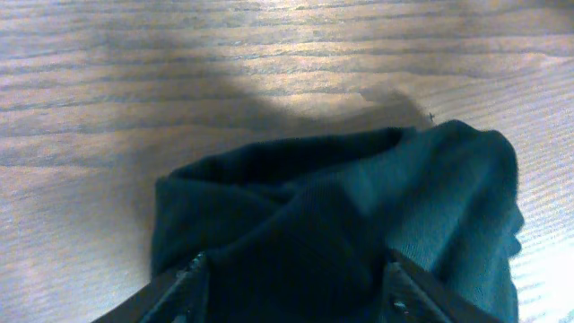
> As the gripper's camera sees it, which way, up or down, to aim at the dark fabric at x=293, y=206?
Up.
